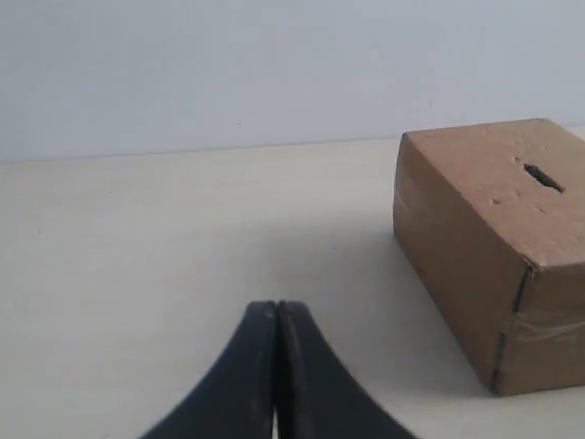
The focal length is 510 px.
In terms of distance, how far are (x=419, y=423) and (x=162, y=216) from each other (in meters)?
0.328

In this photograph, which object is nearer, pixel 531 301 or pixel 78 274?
pixel 531 301

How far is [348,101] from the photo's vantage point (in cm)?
66.3

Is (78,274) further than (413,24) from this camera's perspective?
No

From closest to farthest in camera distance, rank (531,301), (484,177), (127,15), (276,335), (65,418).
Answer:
(276,335) → (531,301) → (65,418) → (484,177) → (127,15)

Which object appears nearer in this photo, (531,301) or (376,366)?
(531,301)

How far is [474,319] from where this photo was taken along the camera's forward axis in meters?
0.344

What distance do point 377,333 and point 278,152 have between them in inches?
13.32

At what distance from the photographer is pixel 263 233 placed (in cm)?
50.4

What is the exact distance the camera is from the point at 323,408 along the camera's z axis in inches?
2.97

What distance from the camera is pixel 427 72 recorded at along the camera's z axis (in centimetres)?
65.2

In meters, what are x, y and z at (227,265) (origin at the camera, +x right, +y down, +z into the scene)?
(-0.059, 0.042, 0.461)

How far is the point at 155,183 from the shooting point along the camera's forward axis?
1.970 ft

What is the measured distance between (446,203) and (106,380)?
0.874ft

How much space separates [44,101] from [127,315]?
35.9cm

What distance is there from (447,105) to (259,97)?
9.78 inches

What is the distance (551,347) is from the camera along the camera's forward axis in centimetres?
31.5

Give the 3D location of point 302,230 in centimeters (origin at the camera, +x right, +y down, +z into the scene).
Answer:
(1.0, 1.1, 50.7)

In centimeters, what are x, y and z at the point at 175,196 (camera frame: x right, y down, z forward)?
(-13.3, -2.7, 57.5)

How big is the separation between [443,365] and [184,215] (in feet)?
0.980

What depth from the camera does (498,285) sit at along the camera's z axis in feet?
1.013

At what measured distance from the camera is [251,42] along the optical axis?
0.609 meters

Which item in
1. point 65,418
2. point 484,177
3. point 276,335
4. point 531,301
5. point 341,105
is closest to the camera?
point 276,335
